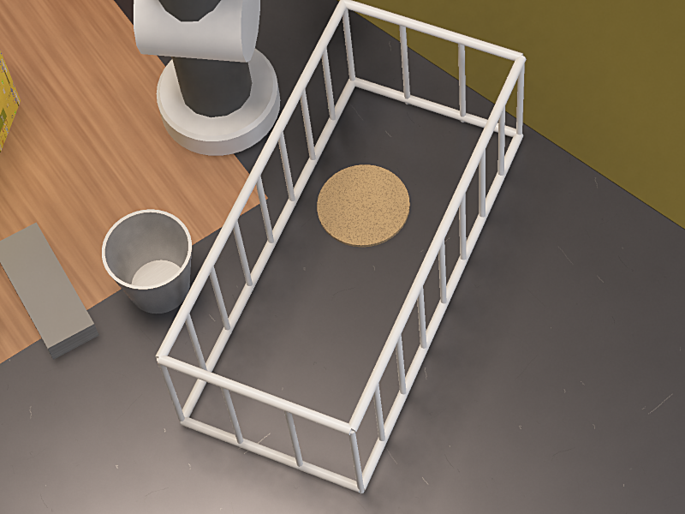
(1) Tell me the distance from the viewpoint to the coaster seen at x=363, y=206. Use m.
Solution: Roughly 1.80 meters from the viewpoint.
(2) Range to the spot at x=659, y=426, in m?
Solution: I'd say 1.67 meters.
(3) Q: distance between the coaster seen at x=363, y=206 and the spot at x=659, y=426, in m?
Solution: Best guess: 0.36 meters.
(4) Estimate how far from the lens the block seen at x=45, y=291 is. Use m.
Solution: 1.75 meters or so.
